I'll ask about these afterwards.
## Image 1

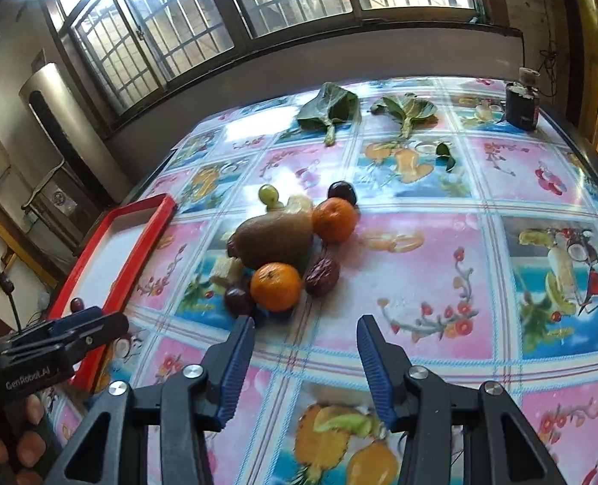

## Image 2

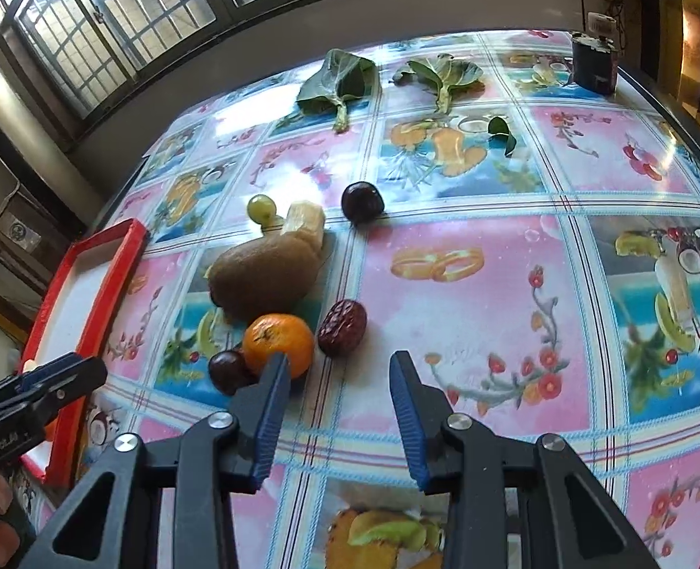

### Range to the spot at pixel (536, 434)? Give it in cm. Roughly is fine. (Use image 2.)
Its depth is about 11 centimeters.

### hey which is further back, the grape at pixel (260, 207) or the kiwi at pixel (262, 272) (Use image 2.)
The grape sits farther back.

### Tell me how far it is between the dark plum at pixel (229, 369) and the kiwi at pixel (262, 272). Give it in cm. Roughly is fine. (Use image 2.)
Approximately 5 centimeters.

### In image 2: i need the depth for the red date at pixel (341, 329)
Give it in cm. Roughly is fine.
Depth: 15 centimeters.

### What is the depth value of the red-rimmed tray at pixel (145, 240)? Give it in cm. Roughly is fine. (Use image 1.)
Its depth is about 30 centimeters.

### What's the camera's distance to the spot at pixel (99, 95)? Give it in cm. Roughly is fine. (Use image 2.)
Close to 127 centimeters.

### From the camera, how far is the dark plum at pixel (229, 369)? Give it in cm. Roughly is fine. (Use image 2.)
Roughly 15 centimeters from the viewpoint.

